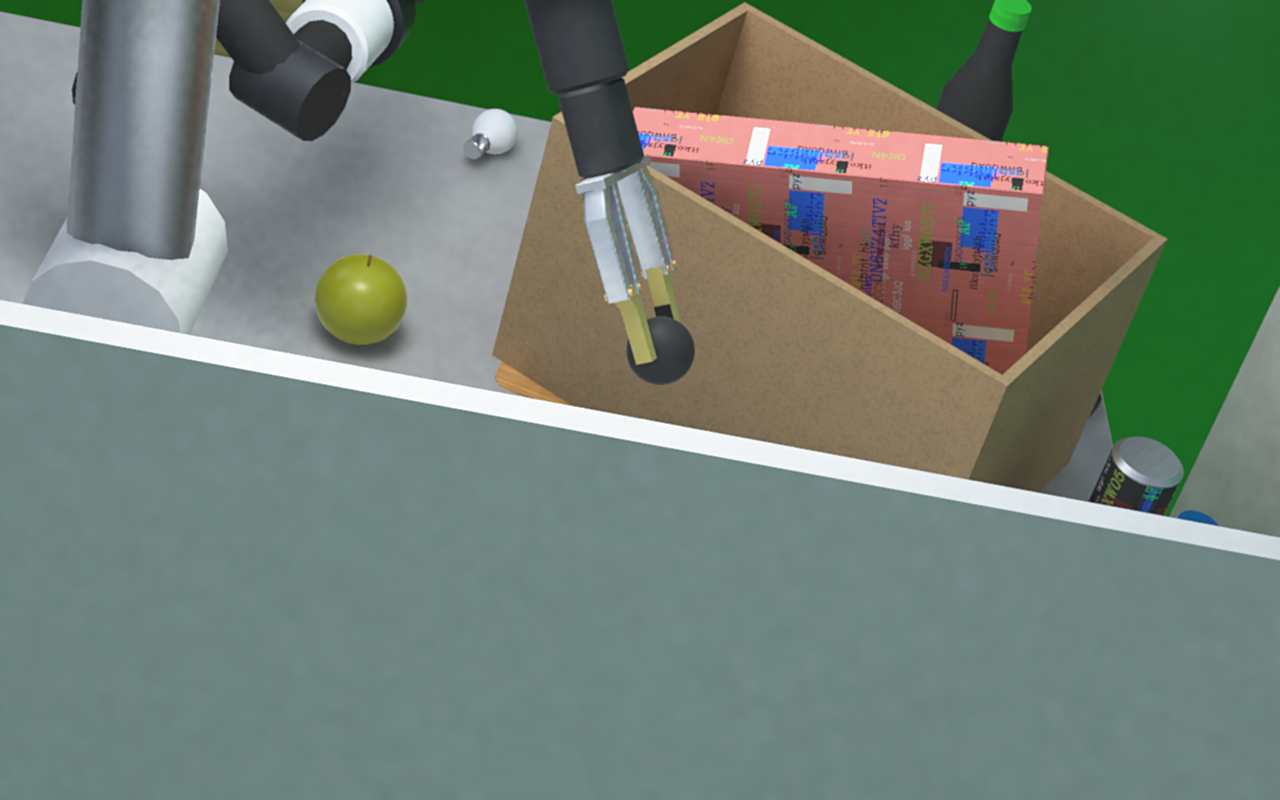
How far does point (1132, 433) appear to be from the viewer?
11.129 ft

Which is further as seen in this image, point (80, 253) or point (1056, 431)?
point (1056, 431)

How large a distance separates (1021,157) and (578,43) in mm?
402

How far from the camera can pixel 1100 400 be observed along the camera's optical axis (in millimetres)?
2174

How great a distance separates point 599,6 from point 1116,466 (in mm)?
537

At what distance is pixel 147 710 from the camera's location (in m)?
1.616

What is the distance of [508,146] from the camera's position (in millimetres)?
2242

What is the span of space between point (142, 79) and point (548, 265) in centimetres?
47.1

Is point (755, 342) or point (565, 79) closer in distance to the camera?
point (565, 79)

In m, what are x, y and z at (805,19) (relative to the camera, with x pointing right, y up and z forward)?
(0.245, 0.563, 3.999)

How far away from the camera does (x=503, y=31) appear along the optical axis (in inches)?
148.68

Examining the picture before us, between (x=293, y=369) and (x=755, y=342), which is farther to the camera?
(x=755, y=342)

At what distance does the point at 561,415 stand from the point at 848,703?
0.271 metres

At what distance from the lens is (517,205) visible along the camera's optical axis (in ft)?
7.243

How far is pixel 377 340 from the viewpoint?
2.005 metres

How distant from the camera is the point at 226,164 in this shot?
2157 millimetres

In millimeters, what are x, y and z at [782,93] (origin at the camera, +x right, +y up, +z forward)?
(111, 239, 2107)
